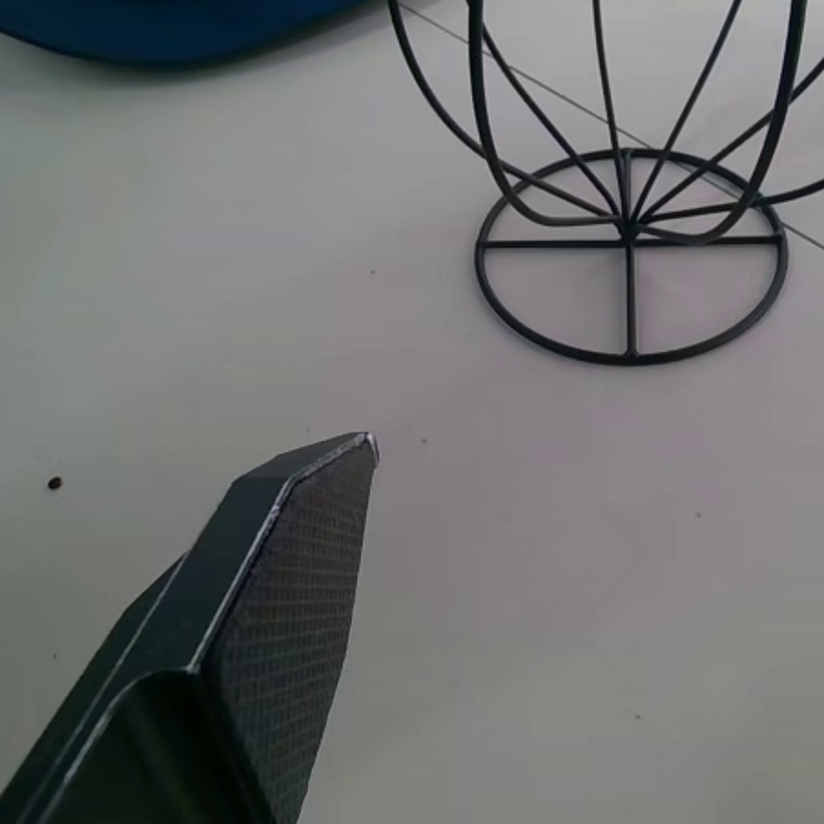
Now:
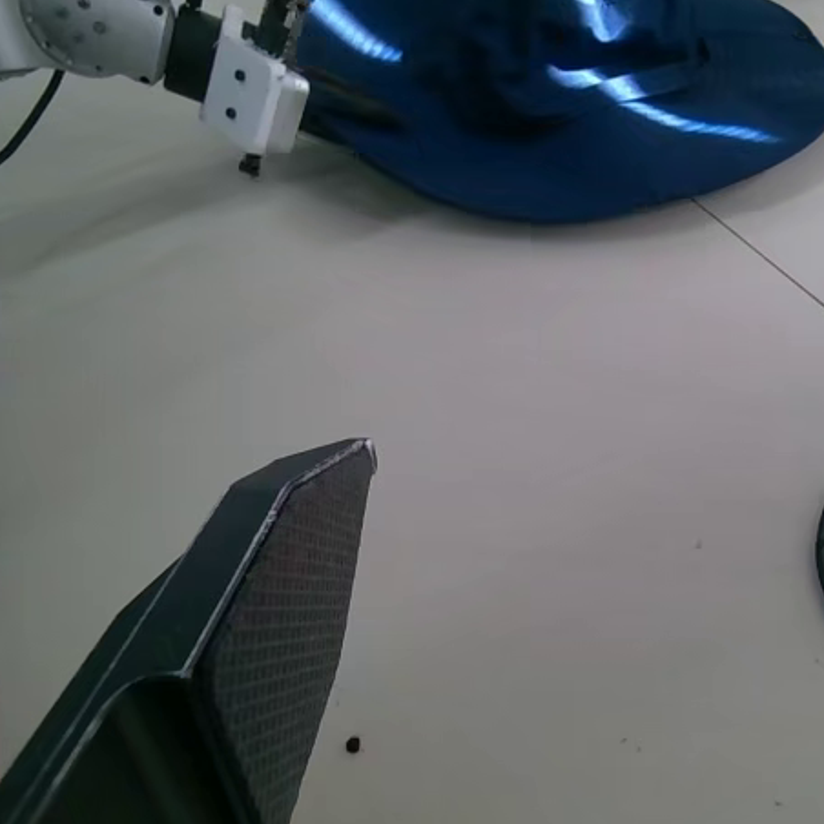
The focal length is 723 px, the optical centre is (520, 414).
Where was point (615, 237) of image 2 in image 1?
[328, 62]
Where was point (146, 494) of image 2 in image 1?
out of view
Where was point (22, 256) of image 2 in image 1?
out of view
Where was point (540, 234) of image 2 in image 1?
[253, 70]
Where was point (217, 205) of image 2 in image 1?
out of view
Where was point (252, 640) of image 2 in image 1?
on the gripper
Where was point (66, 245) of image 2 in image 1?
out of view
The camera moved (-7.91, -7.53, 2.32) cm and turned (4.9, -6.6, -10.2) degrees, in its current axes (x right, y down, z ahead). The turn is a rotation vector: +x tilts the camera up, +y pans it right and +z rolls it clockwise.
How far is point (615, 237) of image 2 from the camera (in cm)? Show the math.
Same point in image 1: (328, 62)
Lens distortion: small
Corrected for the turn = (328, 62) rotated by (-4.9, 6.6, 10.2) degrees = (476, 122)
Shift in x = 476 - 615 = -139 px
Pixels from centre = 476 - 520 = -44 px
Depth = (focal length * move right - pixels from centre * move ahead) / shift = (723 * (-7.91) - (-44) * 2.32) / (-139) = (-5718.93 - (-102.08)) / (-139) = -5616.85 / (-139) = 40.4 cm
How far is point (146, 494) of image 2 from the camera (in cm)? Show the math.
Same point in image 1: out of view, so can't triangulate
Depth ≈ 28.7 cm
